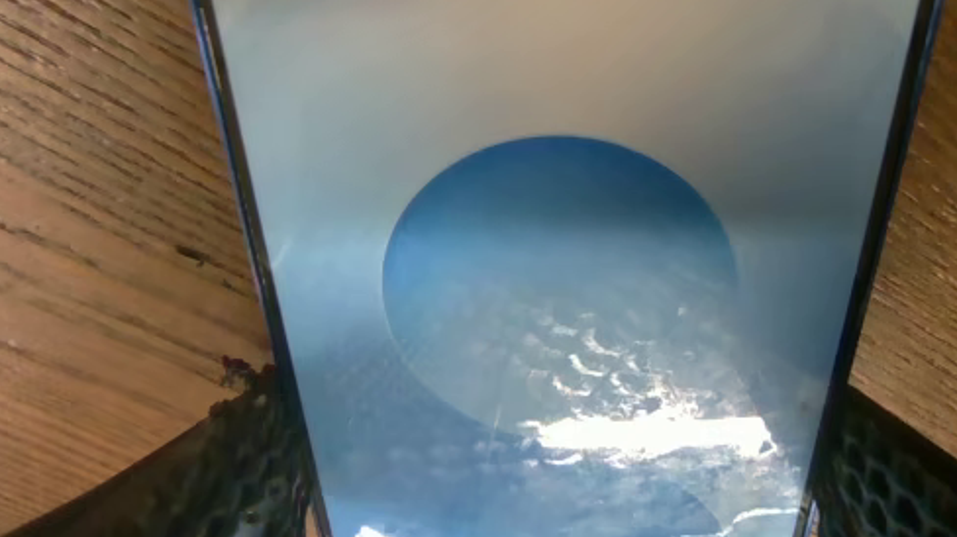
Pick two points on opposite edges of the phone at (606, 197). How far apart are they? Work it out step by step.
Real size ≈ 7.4 cm
Edges: (240, 197), (891, 197)
Size in the image = 891 − 240 = 651 px
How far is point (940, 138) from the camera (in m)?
0.087
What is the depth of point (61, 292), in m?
0.096
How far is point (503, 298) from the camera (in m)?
0.078
